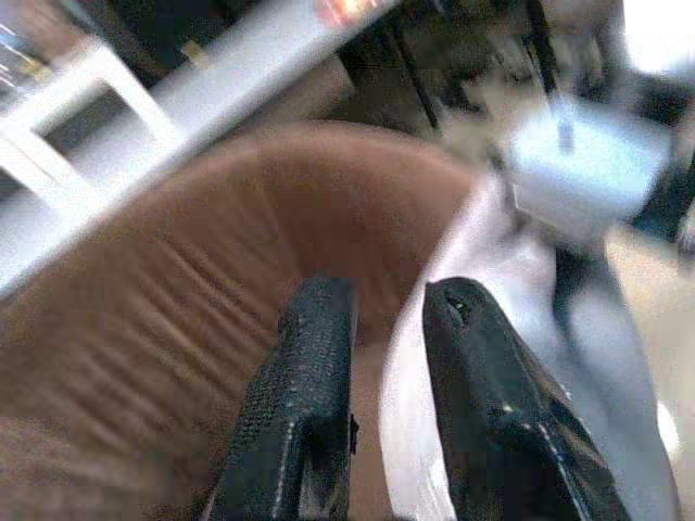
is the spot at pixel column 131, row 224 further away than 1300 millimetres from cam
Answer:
Nope
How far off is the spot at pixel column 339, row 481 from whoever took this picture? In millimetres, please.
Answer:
~66 millimetres
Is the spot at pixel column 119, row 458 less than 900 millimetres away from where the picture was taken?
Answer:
Yep
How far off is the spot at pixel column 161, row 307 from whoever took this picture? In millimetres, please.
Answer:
~601 millimetres
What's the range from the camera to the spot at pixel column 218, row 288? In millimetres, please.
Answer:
~617 millimetres
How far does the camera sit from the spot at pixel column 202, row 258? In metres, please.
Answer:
~0.61 metres
